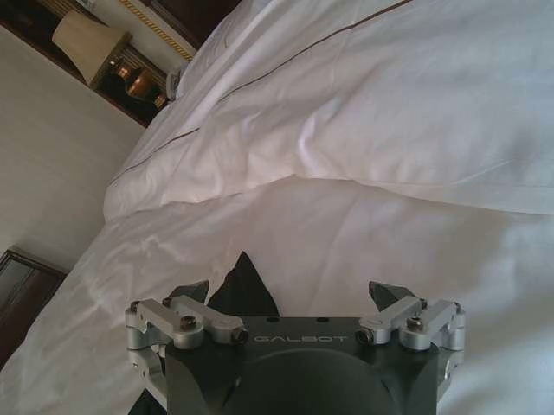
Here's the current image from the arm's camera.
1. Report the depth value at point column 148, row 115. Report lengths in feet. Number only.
11
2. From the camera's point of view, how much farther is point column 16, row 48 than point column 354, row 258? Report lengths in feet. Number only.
9
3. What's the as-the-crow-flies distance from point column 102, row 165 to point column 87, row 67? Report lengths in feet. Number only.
5
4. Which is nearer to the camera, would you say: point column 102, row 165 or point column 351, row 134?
point column 351, row 134
